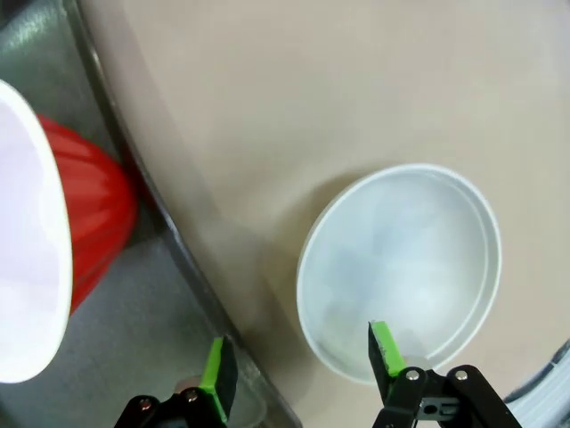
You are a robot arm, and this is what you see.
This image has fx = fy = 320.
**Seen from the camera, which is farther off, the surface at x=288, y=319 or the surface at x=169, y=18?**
surface at x=288, y=319

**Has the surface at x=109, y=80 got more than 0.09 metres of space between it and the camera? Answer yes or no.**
Yes.

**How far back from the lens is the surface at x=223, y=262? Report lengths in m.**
0.166

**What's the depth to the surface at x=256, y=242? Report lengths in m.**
0.168

